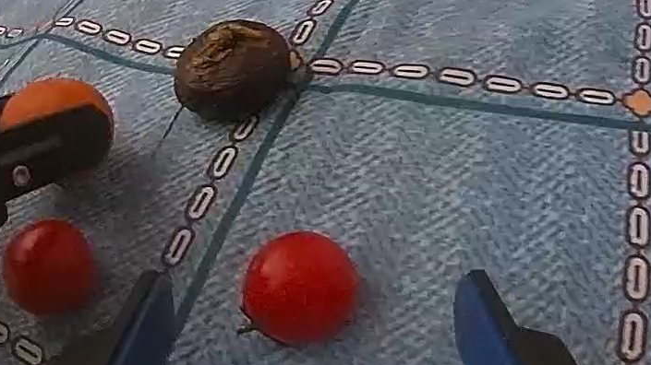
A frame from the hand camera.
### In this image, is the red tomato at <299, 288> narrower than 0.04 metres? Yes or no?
Yes

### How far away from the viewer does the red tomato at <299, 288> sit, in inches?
~5.0 inches

